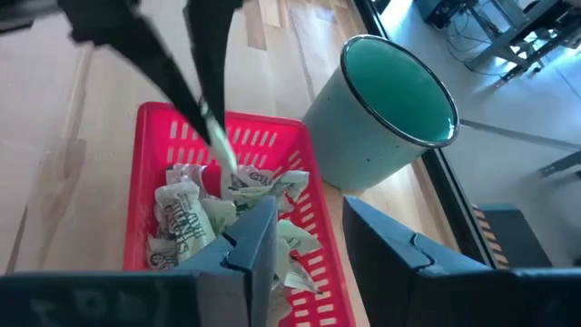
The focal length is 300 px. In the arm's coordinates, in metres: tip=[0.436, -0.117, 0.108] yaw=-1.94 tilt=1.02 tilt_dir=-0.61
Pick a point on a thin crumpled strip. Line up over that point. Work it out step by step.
Thin crumpled strip: at (222, 152)
Spot straight below the gripper: (240, 283)
Gap right in the image ≈ -0.033 m
Gap up in the image ≈ 0.052 m
Image right, in the arm's axes = (cos(yaw), sin(yaw)) = (cos(-1.94), sin(-1.94)) = (-0.361, -0.933)
Image up, in the arm's axes = (-sin(yaw), cos(yaw)) = (0.933, -0.361)
Move = gap right × image right + gap up × image up = -0.033 × (-0.361, -0.933) + 0.052 × (0.933, -0.361) = (0.060, 0.012) m
Goal = tip + move = (0.436, -0.117) + (0.060, 0.012) = (0.496, -0.105) m
Distance to move = √(0.060² + 0.012²) = 0.061 m
Lined up already (within 0.02 m)? 0.061 ≥ 0.02, so no
